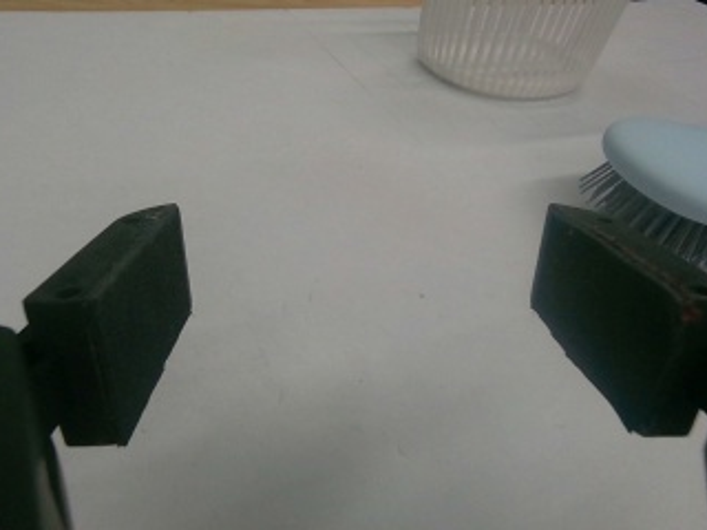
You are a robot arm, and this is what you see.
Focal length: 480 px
[request] closer one? pixel column 257, row 151 / pixel column 93, row 34
[reply] Pixel column 257, row 151 is closest.
[request] Estimate the camera's range to pixel column 401, row 290.
[reply] Maybe 184 mm.
[request] How far away from the viewer does pixel column 672, row 34 sit?
[reply] Pixel column 672, row 34 sits about 514 mm away.
[request] Need depth of pixel column 440, row 489 from the camera.
[reply] Estimated at 131 mm.
[request] I'd like the distance from the camera to pixel column 535, row 489.
[reply] Depth: 136 mm.
[request] the camera and pixel column 109, row 155 less than 100 mm apart?
[reply] no
